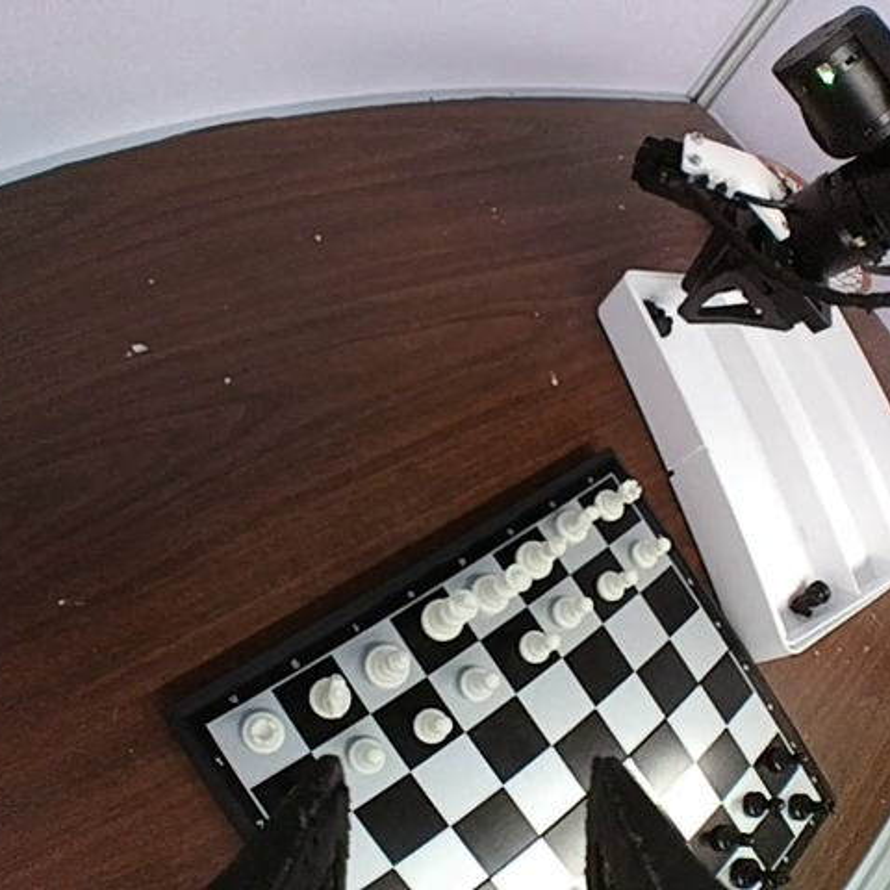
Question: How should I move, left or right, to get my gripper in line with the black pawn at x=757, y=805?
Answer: right

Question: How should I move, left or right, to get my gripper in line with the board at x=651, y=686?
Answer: right

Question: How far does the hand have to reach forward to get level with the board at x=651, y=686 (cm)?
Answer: 17.1

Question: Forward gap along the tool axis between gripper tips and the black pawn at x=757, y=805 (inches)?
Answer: 5.0

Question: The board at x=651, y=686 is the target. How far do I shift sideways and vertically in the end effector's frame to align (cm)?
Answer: 9.8 right; 14.8 down

